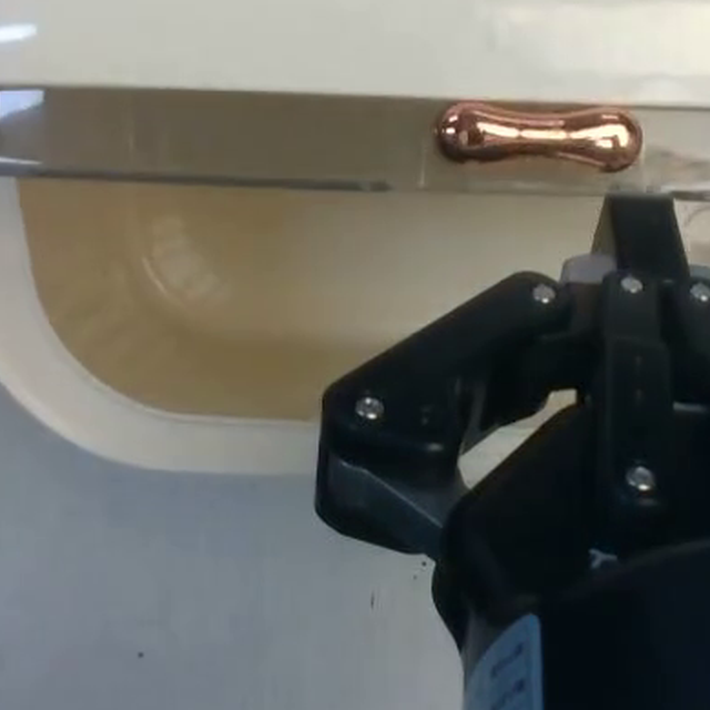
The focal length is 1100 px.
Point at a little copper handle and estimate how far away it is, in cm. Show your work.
Location: (601, 137)
Opposite edges: (435, 133), (641, 141)
Apparent size = √((641 - 435)² + (141 - 133)²) = 206 px
True size ≈ 4.6 cm
Depth = focal length · true size / apparent size = 1100 · 4.6 / 206 = 24.6 cm
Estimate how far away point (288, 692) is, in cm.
55.4
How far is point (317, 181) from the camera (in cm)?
24.9
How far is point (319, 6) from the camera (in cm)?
23.3
